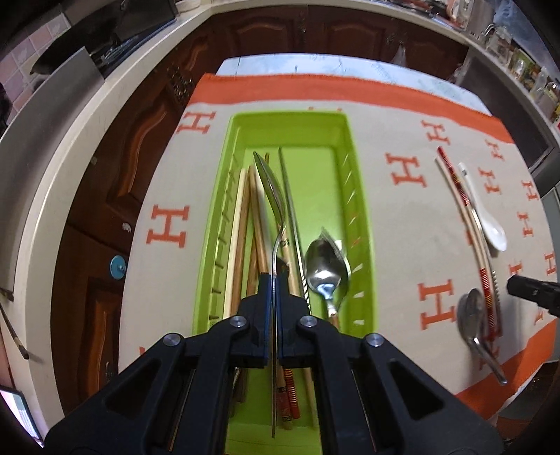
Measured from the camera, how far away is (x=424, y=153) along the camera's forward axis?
219mm

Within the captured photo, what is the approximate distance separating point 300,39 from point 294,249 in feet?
2.73

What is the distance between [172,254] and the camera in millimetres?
188

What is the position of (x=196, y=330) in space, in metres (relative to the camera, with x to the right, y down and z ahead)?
(-0.051, 0.072, 0.121)

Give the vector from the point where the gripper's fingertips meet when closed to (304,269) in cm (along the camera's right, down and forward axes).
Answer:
(2.4, 0.5, 3.9)

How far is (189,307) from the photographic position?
6.60 inches

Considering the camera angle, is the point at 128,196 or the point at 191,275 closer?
the point at 191,275

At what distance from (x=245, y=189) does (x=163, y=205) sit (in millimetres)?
91

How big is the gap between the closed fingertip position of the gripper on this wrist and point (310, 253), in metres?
0.05

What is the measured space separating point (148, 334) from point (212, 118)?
27.1 cm

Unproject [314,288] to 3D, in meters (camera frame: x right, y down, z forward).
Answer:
(0.031, 0.053, 0.161)

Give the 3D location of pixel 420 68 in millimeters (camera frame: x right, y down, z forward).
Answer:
(651, -675, 612)

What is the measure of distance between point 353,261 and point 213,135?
0.706 feet

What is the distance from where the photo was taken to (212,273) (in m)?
0.15

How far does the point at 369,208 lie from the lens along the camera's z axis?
195 millimetres

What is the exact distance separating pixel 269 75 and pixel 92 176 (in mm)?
315

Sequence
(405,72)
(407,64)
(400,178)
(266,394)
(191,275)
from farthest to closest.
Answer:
(407,64)
(405,72)
(400,178)
(191,275)
(266,394)

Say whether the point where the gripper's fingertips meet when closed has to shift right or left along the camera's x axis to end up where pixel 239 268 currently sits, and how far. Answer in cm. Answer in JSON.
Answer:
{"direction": "left", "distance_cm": 2.9}

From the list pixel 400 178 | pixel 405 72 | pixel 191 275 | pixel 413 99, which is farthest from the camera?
pixel 405 72

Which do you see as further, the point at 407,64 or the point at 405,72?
the point at 407,64

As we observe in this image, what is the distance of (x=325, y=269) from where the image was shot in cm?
16.0

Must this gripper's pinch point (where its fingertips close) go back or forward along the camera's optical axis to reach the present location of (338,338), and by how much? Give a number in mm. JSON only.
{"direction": "back", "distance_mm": 62}

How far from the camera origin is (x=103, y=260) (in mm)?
234

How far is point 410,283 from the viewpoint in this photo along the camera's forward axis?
0.16 m

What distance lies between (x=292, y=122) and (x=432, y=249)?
0.630 ft

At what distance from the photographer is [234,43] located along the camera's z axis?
0.62 m

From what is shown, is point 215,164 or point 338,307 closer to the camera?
point 338,307
